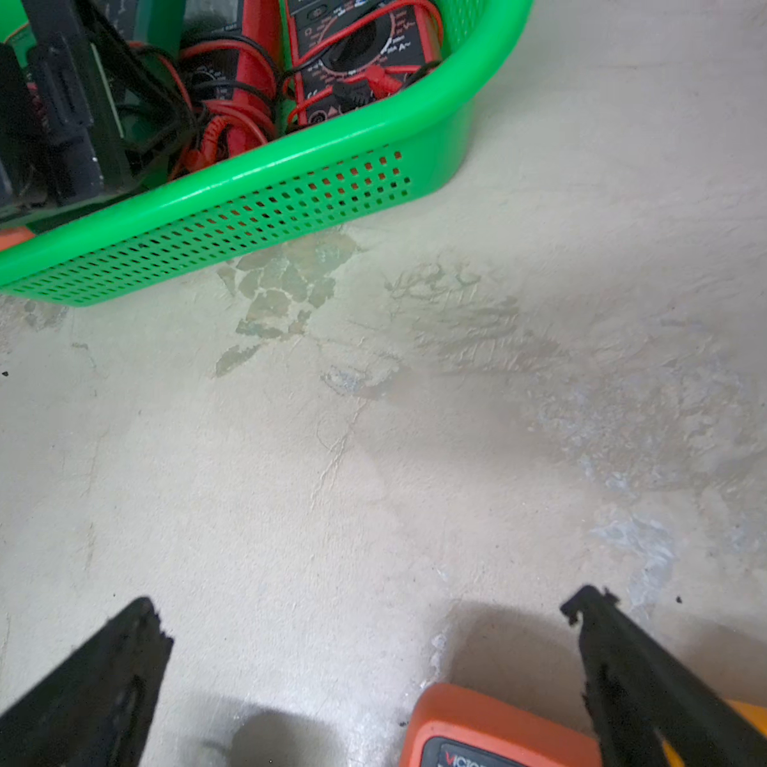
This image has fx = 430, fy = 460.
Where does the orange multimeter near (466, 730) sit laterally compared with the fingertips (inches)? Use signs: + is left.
-1.4
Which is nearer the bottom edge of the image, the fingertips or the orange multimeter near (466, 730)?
the orange multimeter near (466, 730)
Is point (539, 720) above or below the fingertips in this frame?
below
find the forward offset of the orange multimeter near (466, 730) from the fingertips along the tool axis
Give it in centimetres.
2.3
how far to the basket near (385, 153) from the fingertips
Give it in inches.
7.4
